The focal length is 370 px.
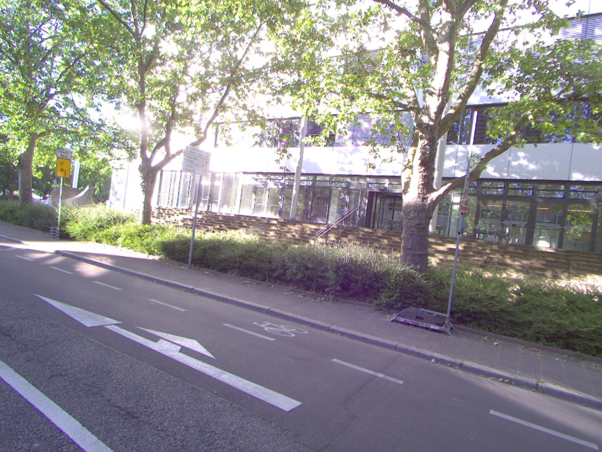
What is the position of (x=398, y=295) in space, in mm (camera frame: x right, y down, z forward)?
(2120, 1458, 8047)

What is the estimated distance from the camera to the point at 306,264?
9.47m

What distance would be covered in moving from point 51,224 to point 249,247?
33.5 feet

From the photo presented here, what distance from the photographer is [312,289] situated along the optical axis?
930 centimetres

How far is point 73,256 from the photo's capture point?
1145cm

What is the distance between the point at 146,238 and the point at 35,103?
8984 mm

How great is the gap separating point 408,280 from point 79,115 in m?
20.8

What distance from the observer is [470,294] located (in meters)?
7.68

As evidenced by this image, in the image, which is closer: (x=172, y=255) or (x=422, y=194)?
(x=422, y=194)

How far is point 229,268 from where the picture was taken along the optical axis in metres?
10.8

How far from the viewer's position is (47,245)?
1307 centimetres

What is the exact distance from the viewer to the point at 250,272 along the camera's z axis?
34.6ft

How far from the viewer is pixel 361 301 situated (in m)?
8.61

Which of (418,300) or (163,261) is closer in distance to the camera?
(418,300)

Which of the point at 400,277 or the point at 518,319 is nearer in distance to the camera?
the point at 518,319

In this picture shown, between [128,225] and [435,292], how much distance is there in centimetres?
1198

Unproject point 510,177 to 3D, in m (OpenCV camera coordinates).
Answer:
(10.42, -2.30, 18.51)

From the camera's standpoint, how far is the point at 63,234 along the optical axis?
14946 millimetres

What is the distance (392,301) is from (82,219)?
13.0 metres

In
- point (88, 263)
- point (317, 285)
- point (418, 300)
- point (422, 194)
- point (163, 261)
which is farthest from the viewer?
point (163, 261)

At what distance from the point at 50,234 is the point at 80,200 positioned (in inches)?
95.6

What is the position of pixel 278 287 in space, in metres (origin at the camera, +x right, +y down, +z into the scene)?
(-0.58, 1.56, 9.68)

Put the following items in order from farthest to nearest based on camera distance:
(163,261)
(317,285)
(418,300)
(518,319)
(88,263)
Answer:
(163,261) → (88,263) → (317,285) → (418,300) → (518,319)
